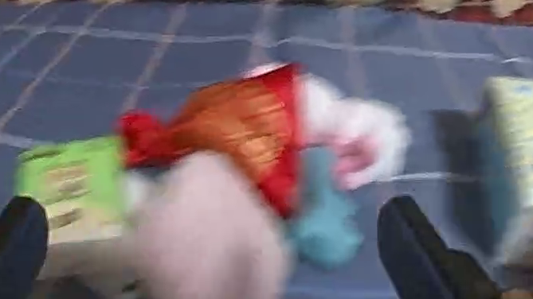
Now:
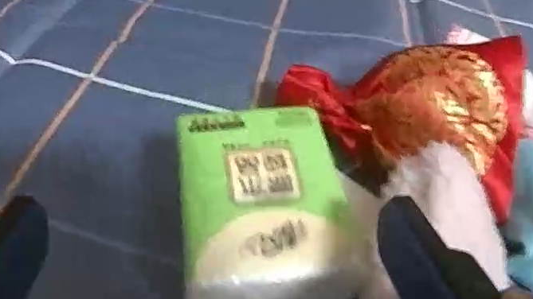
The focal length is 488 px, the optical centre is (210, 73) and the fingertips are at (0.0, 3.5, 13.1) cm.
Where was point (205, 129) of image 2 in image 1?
[35, 157]
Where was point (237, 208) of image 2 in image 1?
[45, 204]
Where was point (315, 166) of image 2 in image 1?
[101, 173]
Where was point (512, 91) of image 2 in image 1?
[290, 108]
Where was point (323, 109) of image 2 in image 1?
[146, 140]
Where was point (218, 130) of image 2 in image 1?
[44, 157]
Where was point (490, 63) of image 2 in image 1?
[270, 88]
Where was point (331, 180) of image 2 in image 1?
[110, 181]
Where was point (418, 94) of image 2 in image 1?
[208, 120]
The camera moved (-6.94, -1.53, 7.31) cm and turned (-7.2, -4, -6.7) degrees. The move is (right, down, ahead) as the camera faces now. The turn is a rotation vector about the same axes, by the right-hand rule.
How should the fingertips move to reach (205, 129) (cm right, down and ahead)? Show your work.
In image 1: (35, 157)
Lens distortion: too large to triangulate
Estimated depth ≈ 16.1 cm
Right of the camera = (x − centre x) × depth / focal length = (205 − 210) × 16.1 / 488 = -0.2 cm
Down from the camera = (y − centre y) × depth / focal length = (129 − 73) × 16.1 / 488 = 1.8 cm
From the fingertips = (right, down, depth) − fingertips = (-0.2, 1.8, 16.1) − (0.0, 3.5, 13.1) = (-0.2, -1.7, 3.0) cm
Is that point where the fingertips would close? no
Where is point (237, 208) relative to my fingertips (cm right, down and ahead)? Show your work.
In image 1: (45, 204)
Lens distortion: too large to triangulate
Estimated depth ≈ 13.3 cm
Right of the camera = (x − centre x) × depth / focal length = (237 − 210) × 13.3 / 488 = 0.7 cm
Down from the camera = (y − centre y) × depth / focal length = (208 − 73) × 13.3 / 488 = 3.7 cm
From the fingertips = (right, down, depth) − fingertips = (0.7, 3.7, 13.3) − (0.0, 3.5, 13.1) = (0.7, 0.2, 0.2) cm
Is that point where the fingertips would close? yes
